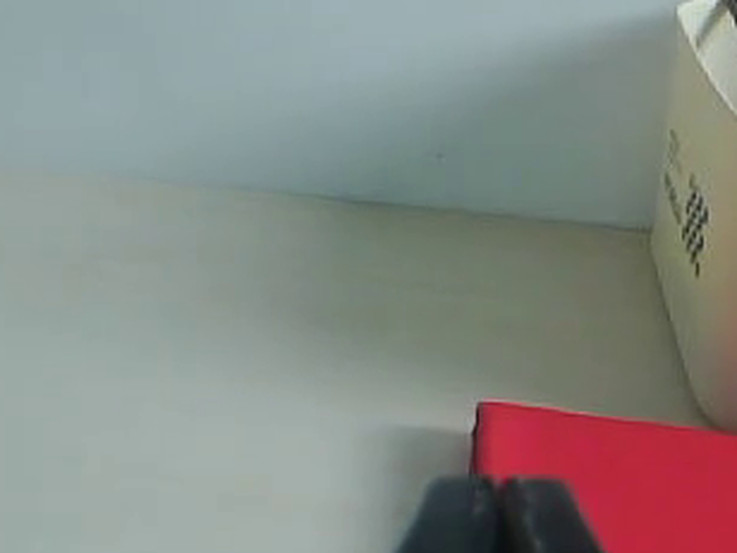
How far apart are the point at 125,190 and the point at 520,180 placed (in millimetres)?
222

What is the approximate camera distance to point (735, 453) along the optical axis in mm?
463

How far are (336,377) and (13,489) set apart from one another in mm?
139

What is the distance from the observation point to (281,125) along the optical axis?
2.168ft

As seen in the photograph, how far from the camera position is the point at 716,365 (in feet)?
1.596

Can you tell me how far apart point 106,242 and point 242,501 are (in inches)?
8.71

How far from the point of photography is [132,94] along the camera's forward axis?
0.661 meters

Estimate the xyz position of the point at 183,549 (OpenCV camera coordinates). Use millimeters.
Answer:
(-64, 95, 425)

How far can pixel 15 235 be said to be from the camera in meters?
0.625

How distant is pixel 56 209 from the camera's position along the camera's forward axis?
655 mm

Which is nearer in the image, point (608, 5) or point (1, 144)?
point (608, 5)

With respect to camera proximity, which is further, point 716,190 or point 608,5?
point 608,5

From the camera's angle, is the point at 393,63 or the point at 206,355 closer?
the point at 206,355

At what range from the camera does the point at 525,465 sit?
0.457 meters

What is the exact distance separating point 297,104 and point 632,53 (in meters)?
0.184

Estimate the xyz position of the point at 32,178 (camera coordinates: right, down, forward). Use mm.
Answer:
(-187, -55, 687)

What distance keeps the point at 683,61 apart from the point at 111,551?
328 millimetres

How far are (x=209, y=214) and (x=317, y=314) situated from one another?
4.75 inches

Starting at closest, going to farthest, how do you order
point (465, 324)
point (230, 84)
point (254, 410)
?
point (254, 410), point (465, 324), point (230, 84)

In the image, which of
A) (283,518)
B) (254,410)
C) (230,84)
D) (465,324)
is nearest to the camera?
(283,518)

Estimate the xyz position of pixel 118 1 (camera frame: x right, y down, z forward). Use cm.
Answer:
(-12.9, -14.4, 63.2)

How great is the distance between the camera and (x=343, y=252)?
2.061 feet

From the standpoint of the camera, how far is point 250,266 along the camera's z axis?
24.01 inches
